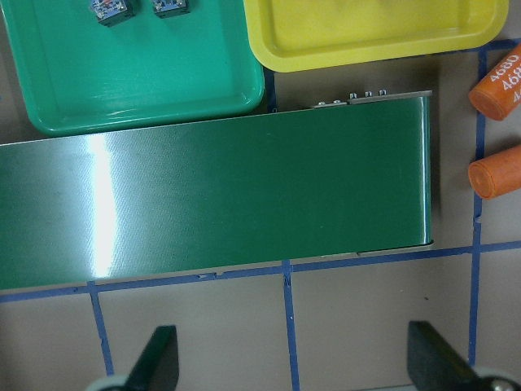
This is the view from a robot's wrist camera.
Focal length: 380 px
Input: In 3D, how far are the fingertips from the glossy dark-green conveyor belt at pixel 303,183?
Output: Right now, the glossy dark-green conveyor belt is 22.8 centimeters from the gripper tips.
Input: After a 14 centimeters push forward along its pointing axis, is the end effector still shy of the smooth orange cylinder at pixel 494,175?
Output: Yes.
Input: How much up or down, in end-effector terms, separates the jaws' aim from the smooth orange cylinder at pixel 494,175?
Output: To bring the jaws onto the smooth orange cylinder at pixel 494,175 vertically in the wrist view, the gripper should travel 5.2 centimeters up.
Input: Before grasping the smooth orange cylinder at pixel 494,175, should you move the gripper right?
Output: Yes.
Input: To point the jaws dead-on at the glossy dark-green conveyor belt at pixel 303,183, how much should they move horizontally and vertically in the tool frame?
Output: The in-plane displacement from the gripper axis to the glossy dark-green conveyor belt at pixel 303,183 amounts to 2.8 centimeters right and 4.5 centimeters up.
